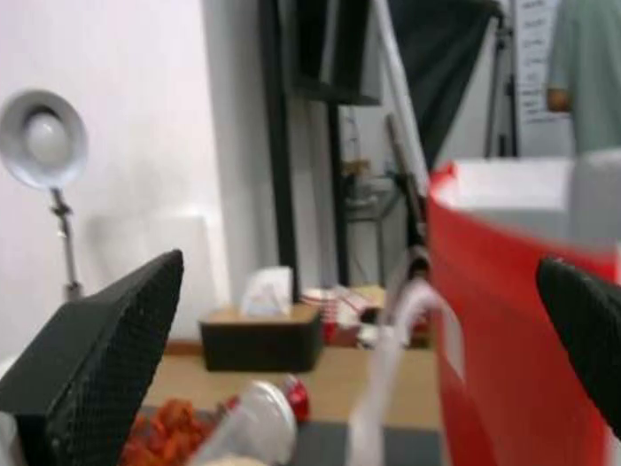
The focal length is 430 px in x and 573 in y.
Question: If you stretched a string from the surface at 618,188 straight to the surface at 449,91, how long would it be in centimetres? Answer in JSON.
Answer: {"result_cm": 98.2}

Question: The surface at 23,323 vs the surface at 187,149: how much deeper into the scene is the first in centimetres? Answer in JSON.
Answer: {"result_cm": 23.5}

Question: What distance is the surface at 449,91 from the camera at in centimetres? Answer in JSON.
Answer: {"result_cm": 126.0}

